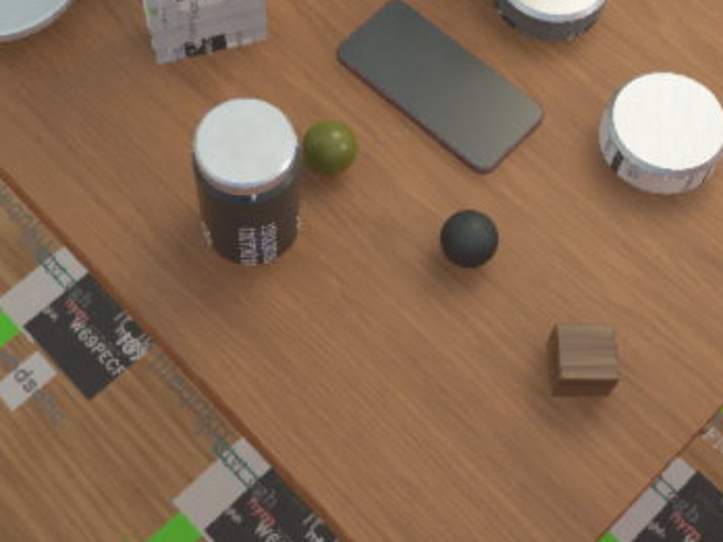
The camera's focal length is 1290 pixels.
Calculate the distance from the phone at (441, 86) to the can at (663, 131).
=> Around 160mm.
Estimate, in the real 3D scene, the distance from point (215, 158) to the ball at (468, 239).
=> Around 186mm.
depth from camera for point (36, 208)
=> Around 915mm.
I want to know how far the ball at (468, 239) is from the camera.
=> Around 874mm.
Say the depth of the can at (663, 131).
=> Around 916mm.
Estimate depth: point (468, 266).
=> Around 888mm.
